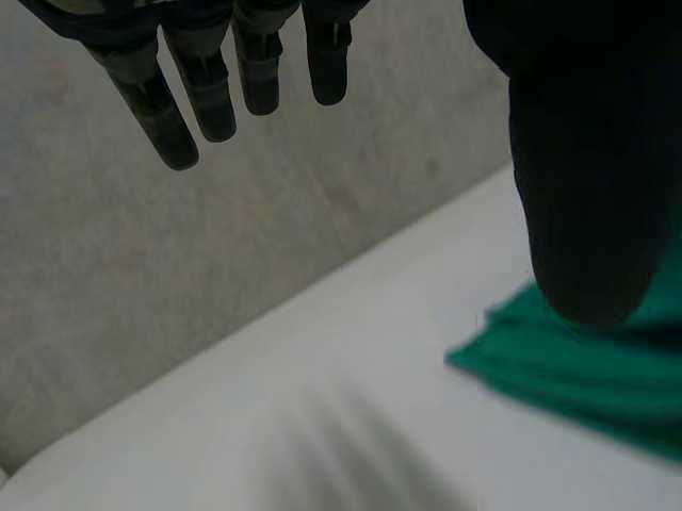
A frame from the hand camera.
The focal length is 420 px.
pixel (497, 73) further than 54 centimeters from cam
Yes.
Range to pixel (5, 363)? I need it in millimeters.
I'd estimate 549 millimeters.
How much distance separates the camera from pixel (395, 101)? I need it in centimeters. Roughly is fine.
Depth: 71 centimeters.
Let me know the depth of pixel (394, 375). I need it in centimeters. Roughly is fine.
33 centimeters from the camera.
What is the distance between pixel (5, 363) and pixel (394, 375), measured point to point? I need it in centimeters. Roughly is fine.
~53 centimeters
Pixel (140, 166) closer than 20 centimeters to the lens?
No.
